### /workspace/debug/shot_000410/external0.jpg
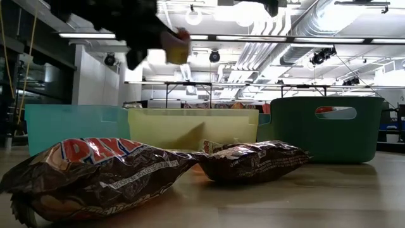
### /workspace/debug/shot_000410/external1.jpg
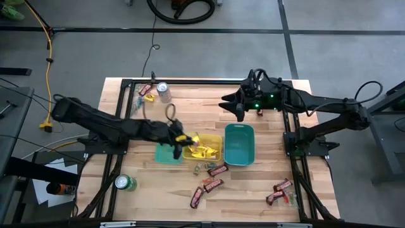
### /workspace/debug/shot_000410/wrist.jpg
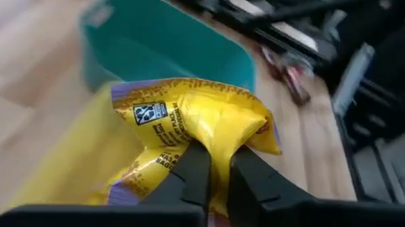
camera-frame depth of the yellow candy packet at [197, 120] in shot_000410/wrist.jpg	10.0 centimetres
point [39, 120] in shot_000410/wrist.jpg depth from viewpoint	26.8 centimetres
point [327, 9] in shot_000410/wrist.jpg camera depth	53.0 centimetres
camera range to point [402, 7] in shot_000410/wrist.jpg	50.4 centimetres
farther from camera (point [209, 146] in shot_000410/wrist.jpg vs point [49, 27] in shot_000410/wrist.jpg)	point [49, 27] in shot_000410/wrist.jpg
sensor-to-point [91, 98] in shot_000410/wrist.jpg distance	31.3 centimetres
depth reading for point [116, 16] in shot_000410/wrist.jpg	35.4 centimetres
